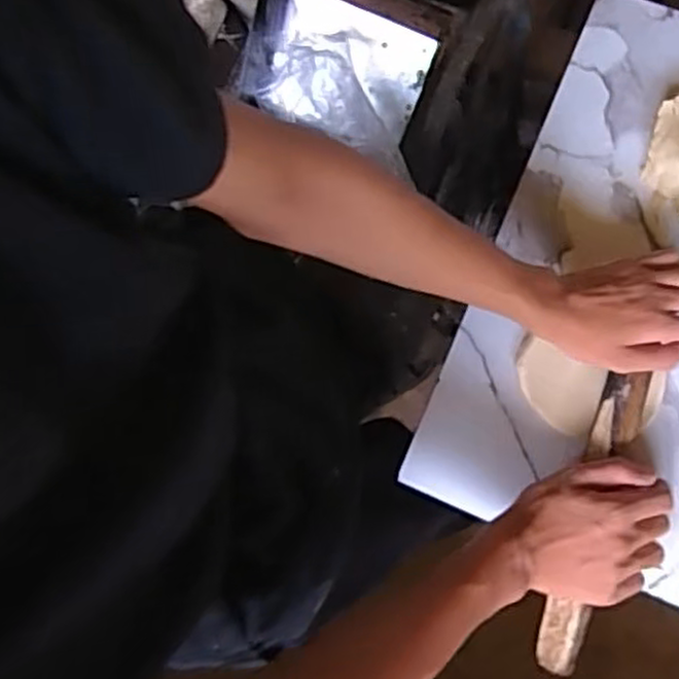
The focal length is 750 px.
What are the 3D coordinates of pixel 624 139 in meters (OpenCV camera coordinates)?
(0.261, -0.183, 0.633)

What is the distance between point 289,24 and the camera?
2.215ft

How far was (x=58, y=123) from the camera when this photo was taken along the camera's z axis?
0.272 metres

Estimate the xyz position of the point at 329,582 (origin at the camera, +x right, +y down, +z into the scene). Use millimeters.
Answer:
(1, 167, 588)

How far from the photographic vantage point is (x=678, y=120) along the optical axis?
0.600 m

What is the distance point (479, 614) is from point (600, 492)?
121 millimetres

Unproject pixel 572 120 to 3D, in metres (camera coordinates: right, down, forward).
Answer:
(0.216, -0.203, 0.650)

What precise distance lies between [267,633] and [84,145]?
377 millimetres

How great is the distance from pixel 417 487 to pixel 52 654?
37.8 centimetres

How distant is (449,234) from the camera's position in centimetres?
50.2

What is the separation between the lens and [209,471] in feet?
1.449

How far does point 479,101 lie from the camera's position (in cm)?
64.5

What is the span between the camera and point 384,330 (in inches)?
35.25

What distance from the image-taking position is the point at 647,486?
560 mm

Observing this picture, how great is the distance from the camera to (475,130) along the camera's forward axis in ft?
2.188
